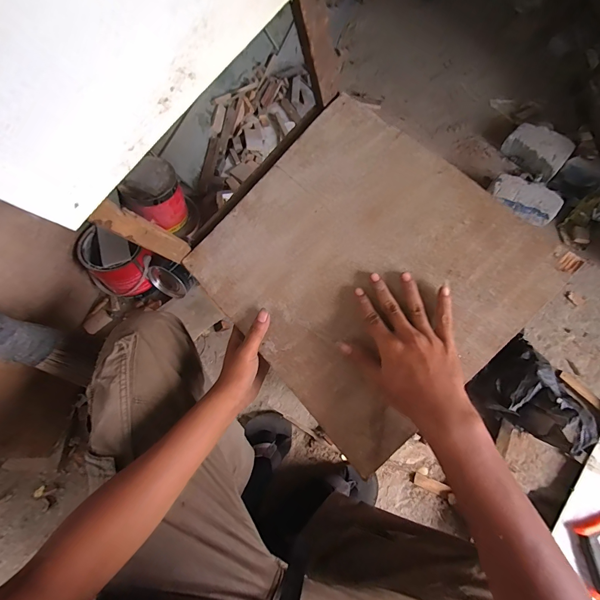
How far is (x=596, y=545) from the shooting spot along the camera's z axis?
0.65 meters

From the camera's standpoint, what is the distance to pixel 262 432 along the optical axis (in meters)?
0.76

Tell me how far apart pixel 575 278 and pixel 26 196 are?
1257 mm

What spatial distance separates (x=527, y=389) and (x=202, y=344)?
74.2 cm

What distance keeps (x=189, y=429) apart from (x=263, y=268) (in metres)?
0.22

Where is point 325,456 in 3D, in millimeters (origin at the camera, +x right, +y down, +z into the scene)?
(59, 365, 762)

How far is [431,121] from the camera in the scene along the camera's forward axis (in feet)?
4.08

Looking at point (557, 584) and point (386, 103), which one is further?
point (386, 103)

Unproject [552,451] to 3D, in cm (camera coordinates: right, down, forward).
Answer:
(58.1, 34.8, 75.4)

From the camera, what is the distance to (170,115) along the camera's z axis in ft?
1.01

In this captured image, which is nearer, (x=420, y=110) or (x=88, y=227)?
(x=88, y=227)

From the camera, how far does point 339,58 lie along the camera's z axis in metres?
1.38

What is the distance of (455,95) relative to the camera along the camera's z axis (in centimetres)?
133.5

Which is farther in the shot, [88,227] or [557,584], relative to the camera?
[88,227]

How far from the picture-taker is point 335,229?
0.44 m

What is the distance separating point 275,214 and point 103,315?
2.138 ft

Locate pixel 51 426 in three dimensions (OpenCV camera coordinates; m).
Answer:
(-0.544, 0.278, 0.719)

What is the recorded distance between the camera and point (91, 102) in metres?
0.26

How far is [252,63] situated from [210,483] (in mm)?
1439

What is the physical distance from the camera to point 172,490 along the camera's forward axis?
1.253ft

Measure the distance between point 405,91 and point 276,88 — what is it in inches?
20.39

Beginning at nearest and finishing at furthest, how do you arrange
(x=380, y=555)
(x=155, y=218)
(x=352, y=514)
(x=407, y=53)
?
(x=380, y=555) → (x=352, y=514) → (x=155, y=218) → (x=407, y=53)

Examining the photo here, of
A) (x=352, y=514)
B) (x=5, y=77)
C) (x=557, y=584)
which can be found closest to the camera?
(x=5, y=77)
